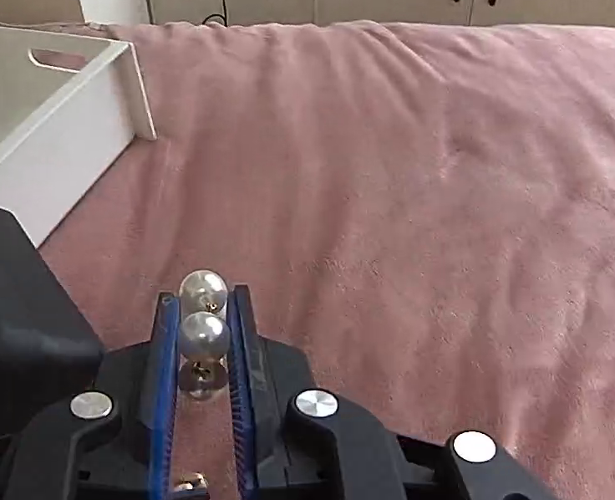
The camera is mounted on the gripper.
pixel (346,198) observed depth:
15.1 inches.
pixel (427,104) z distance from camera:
17.8 inches.
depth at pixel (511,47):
20.7 inches.
